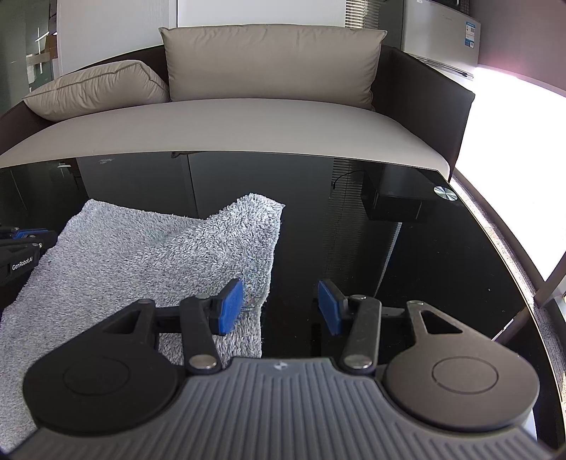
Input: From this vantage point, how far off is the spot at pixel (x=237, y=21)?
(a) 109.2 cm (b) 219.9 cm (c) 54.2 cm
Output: (a) 109.2 cm
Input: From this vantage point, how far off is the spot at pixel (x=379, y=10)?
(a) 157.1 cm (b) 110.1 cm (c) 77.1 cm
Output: (b) 110.1 cm
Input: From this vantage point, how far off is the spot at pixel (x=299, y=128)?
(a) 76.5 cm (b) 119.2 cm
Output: (a) 76.5 cm
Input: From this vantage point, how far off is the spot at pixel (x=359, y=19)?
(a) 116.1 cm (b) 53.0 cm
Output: (a) 116.1 cm
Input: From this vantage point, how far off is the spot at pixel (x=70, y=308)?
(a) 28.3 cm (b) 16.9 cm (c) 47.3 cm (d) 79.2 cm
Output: (b) 16.9 cm
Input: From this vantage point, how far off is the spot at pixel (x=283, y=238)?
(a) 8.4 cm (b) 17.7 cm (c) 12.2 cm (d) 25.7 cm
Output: (d) 25.7 cm
